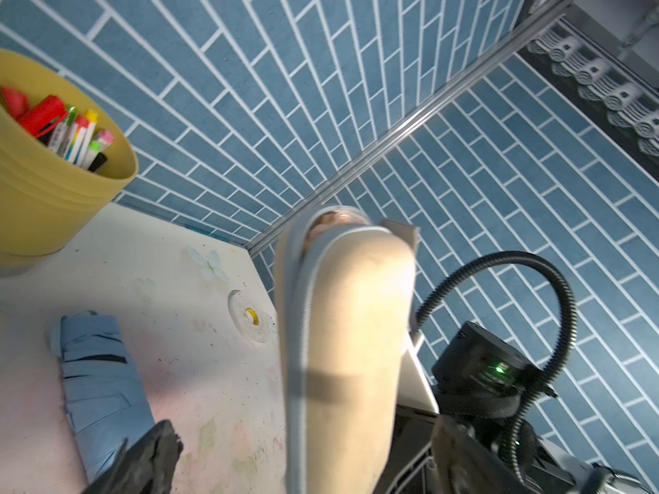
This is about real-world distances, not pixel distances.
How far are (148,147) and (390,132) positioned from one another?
1.942 feet

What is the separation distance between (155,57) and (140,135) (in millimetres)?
111

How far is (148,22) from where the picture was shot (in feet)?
1.03

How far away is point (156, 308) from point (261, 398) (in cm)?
23.8

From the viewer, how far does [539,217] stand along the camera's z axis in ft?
2.24

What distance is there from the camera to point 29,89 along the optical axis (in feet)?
0.73

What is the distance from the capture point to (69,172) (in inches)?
7.79

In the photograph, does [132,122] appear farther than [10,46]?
Yes

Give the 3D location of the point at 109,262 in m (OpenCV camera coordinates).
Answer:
(-0.307, 0.020, 0.356)

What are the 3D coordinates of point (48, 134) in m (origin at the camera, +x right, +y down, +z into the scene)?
(-0.249, -0.093, 0.228)

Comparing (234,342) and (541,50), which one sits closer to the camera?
(234,342)

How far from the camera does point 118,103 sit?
35.4cm

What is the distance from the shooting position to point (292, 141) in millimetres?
602

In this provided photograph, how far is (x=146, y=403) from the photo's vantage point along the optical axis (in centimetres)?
25.8

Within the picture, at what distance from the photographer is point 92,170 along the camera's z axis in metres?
0.28

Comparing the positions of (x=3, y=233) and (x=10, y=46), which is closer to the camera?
(x=3, y=233)

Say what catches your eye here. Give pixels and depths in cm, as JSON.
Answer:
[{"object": "light blue umbrella", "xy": [101, 384], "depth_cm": 23.3}]

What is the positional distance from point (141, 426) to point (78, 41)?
385mm
